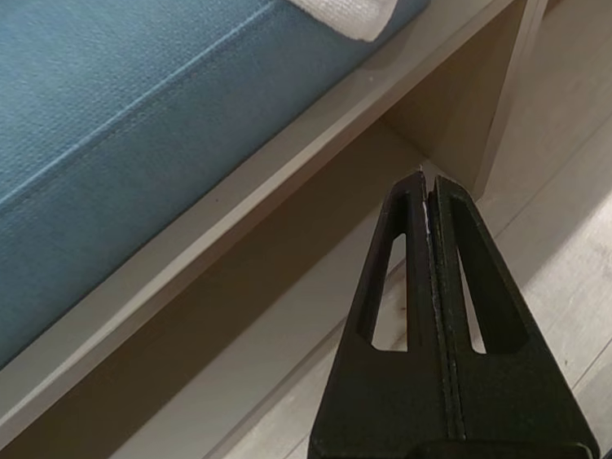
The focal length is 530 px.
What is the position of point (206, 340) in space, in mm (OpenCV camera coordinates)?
(-112, 127, 637)

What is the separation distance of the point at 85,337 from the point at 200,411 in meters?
0.355

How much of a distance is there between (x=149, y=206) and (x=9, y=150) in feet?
0.217

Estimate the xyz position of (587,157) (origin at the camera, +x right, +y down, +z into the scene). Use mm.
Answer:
(413, -106, 729)

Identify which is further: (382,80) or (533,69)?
(533,69)

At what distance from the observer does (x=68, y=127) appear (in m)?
0.229

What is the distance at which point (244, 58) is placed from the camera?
25.2cm

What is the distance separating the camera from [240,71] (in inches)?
10.04

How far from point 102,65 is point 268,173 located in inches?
4.10

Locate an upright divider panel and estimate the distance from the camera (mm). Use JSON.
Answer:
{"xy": [517, 62], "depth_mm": 443}

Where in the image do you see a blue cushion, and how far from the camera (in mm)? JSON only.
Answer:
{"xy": [20, 119], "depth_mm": 227}

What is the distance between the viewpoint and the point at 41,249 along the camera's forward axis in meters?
0.246

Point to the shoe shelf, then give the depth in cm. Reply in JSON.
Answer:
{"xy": [313, 242], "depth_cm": 66.2}

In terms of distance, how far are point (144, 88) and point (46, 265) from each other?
9.1 cm

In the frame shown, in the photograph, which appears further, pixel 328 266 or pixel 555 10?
pixel 555 10

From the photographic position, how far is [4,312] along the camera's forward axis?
0.836 ft

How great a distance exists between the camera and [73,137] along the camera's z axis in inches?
9.05

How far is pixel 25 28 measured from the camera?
0.237 metres

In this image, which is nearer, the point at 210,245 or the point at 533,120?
the point at 210,245

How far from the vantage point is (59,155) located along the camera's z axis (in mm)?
229
